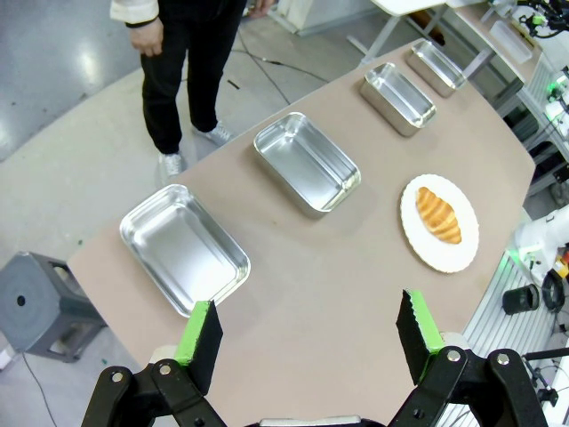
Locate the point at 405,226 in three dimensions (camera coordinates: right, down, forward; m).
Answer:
(0.241, 0.016, 0.611)

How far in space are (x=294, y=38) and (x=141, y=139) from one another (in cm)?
128.0

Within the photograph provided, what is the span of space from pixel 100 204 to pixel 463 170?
4.823ft

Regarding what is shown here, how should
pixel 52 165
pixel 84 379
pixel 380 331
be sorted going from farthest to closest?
pixel 52 165
pixel 84 379
pixel 380 331

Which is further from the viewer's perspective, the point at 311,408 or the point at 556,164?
the point at 556,164

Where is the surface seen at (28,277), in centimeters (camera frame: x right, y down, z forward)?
(-80.4, 18.8, 77.6)

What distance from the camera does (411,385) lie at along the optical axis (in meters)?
0.518

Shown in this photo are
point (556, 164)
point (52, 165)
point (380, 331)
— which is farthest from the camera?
point (556, 164)

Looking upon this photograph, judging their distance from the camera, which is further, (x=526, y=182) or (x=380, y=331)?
(x=526, y=182)

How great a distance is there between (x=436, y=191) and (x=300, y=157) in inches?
12.78

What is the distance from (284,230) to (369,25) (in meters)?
2.563

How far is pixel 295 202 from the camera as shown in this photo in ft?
1.828

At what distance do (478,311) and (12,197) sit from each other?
202.5 cm

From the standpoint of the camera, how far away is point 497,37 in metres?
1.195

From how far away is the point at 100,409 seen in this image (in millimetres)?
72

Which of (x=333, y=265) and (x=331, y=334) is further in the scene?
(x=333, y=265)

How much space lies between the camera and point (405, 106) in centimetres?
75.2

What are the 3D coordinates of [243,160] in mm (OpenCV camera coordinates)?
(-75, -105, 580)

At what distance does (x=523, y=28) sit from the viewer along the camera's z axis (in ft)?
4.245

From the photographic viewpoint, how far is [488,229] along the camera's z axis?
697 millimetres

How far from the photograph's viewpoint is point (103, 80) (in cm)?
155.9

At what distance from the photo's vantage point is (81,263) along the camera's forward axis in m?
0.446

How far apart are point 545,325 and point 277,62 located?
1.996 metres
